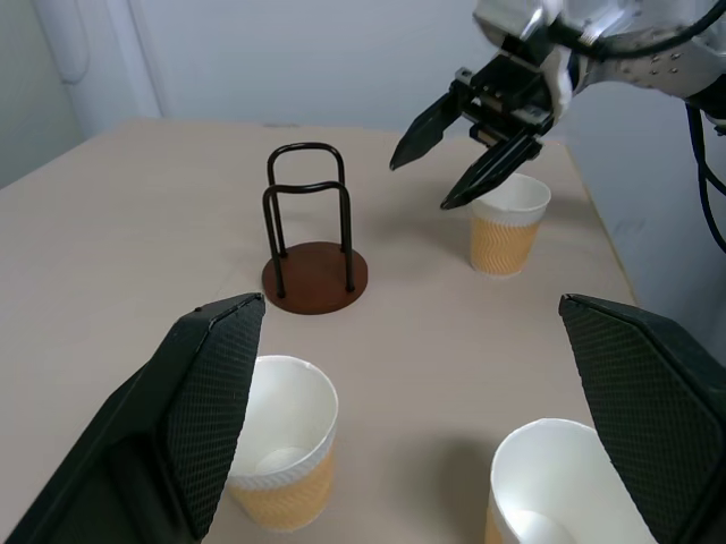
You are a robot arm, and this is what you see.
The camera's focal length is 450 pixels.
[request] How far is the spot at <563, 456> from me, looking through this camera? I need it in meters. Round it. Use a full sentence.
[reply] The estimated depth of the spot at <563, 456> from the camera is 0.23 m.
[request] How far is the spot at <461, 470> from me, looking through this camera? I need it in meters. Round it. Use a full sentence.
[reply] The estimated depth of the spot at <461, 470> from the camera is 0.29 m.
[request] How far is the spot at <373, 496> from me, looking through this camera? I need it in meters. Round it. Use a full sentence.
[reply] The estimated depth of the spot at <373, 496> from the camera is 0.28 m.
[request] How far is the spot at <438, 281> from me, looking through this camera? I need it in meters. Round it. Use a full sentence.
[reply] The estimated depth of the spot at <438, 281> from the camera is 0.44 m.
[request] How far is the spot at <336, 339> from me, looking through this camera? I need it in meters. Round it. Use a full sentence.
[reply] The estimated depth of the spot at <336, 339> from the camera is 0.38 m.
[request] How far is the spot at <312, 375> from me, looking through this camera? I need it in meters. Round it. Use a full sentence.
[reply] The estimated depth of the spot at <312, 375> from the camera is 0.25 m.
